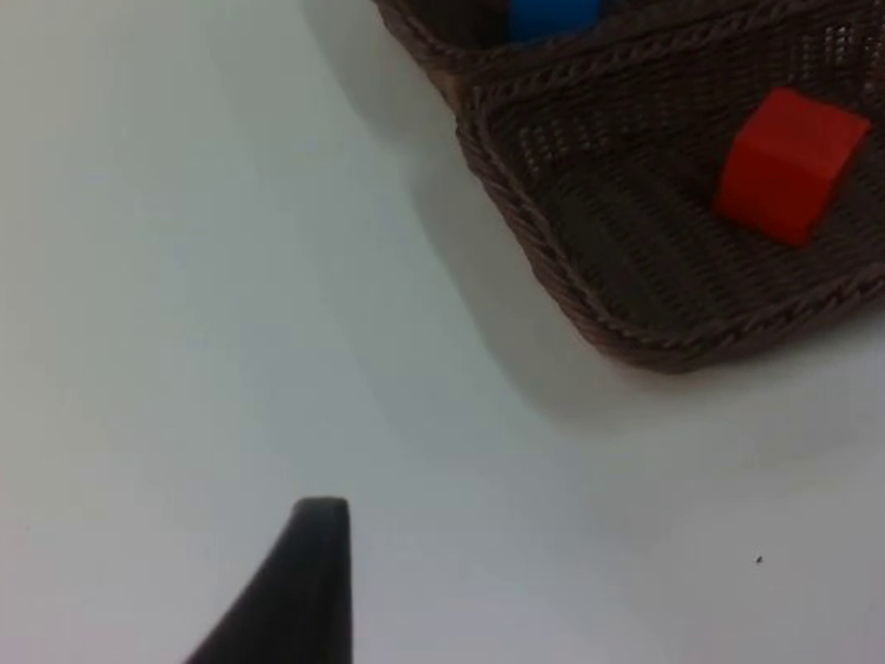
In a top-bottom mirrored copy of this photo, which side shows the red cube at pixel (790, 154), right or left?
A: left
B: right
B: right
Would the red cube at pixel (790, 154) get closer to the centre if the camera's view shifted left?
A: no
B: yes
A: no
